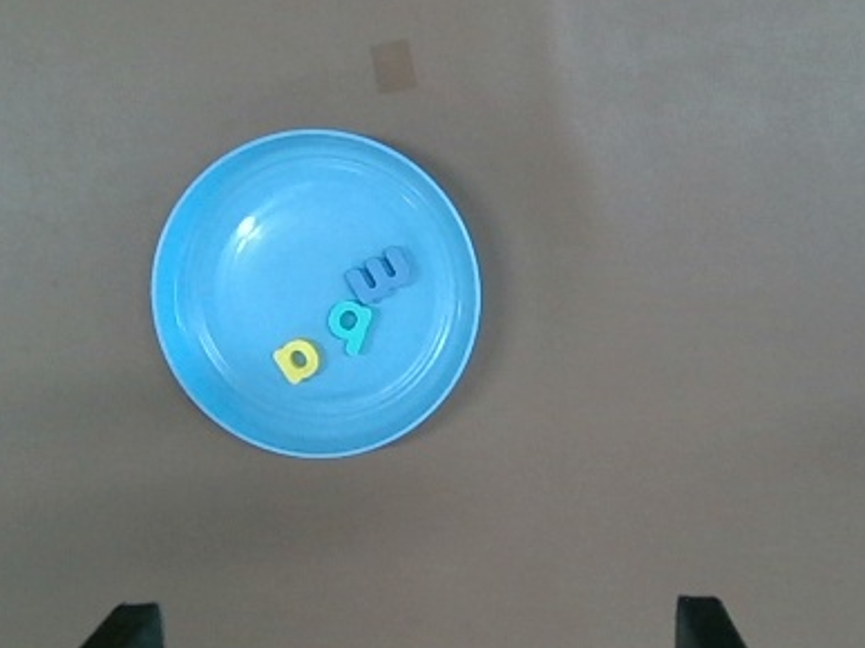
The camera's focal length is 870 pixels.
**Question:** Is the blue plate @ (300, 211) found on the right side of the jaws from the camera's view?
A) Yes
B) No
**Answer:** B

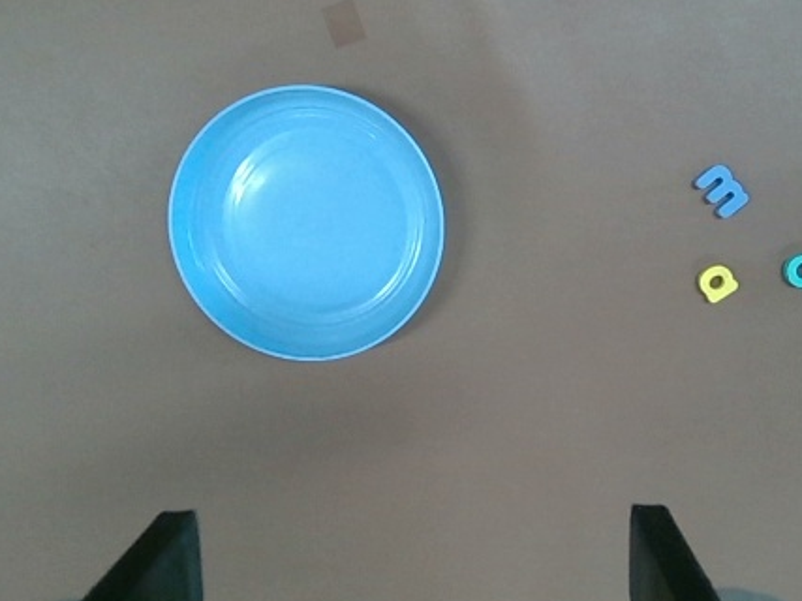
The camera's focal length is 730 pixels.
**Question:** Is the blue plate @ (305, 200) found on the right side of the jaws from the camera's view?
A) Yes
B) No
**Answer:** B

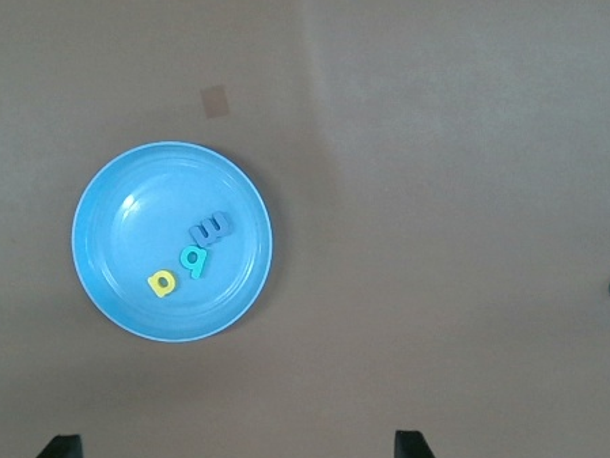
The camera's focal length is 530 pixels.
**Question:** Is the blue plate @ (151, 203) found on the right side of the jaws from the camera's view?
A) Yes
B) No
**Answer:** B

